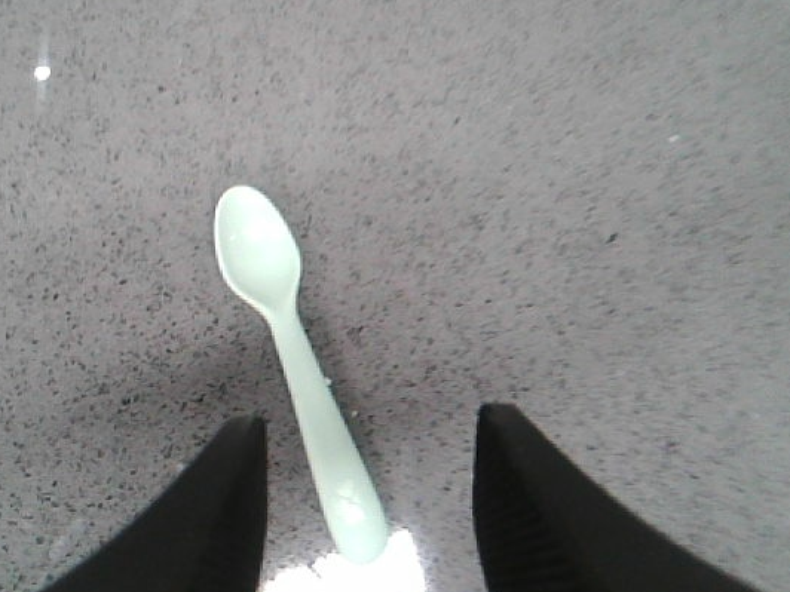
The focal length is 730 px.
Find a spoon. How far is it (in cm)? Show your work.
Location: (257, 252)
Edges: (229, 188), (381, 551)
Size in pixels = √((381 - 229)² + (551 - 188)²) = 394 px
True size ≈ 15.6 cm
Distance = focal length · true size / size in pixels = 730 · 15.6 / 394 = 28.9 cm
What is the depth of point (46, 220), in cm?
29.5
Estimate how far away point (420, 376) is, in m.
0.304
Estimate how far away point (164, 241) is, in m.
0.300
